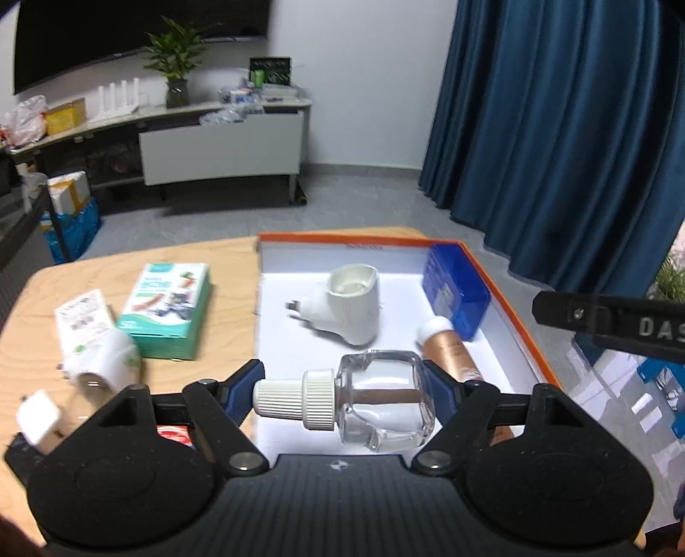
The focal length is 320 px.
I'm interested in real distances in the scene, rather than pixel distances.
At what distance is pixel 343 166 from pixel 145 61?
46.47 inches

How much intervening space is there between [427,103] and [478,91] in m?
0.384

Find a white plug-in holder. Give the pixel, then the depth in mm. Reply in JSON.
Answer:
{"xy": [350, 306], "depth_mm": 237}

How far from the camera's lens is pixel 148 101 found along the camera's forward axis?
1.077 m

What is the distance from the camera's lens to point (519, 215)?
108.9 cm

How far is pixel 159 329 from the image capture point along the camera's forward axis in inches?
8.68

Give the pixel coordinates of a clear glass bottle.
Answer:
(385, 401)

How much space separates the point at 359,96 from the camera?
137.1 cm

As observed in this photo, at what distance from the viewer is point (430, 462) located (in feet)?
0.195

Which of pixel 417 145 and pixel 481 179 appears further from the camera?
pixel 417 145

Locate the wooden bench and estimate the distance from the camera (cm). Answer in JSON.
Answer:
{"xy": [230, 274], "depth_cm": 33.1}

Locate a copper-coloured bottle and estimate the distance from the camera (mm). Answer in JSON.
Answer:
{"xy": [448, 349], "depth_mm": 241}

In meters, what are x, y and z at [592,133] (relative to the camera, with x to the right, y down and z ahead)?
(0.809, -0.512, 0.684)

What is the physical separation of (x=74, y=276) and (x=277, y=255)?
0.266 metres

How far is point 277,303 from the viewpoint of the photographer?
0.299 metres

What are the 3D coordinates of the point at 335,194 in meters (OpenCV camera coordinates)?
(-0.025, -0.468, 1.465)

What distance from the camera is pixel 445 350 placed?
0.794ft

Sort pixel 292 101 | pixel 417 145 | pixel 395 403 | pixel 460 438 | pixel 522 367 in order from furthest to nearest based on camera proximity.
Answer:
pixel 417 145, pixel 292 101, pixel 522 367, pixel 395 403, pixel 460 438

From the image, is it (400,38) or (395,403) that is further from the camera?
(400,38)

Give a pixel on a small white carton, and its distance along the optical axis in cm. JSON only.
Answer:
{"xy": [81, 321], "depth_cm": 21.6}

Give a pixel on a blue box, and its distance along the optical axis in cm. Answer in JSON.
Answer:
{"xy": [457, 289], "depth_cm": 26.1}

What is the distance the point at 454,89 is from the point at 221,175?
112.2 centimetres

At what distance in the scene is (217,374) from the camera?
233 millimetres
